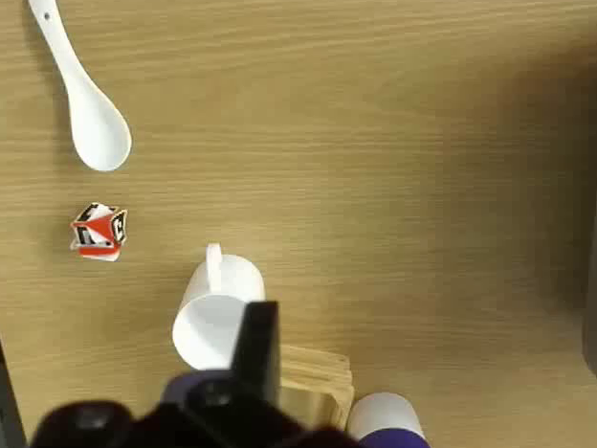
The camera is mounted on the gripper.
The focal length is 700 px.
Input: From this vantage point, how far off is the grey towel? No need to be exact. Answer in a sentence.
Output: I'd need a view that shows the grey towel, and this one doesn't.
Input: need distance the white spoon near (89, 110) to the spot at pixel (265, 193)
No need to be exact. Answer in a sentence.
Output: distance from the white spoon near (89, 110) to the spot at pixel (265, 193) is roughly 15cm
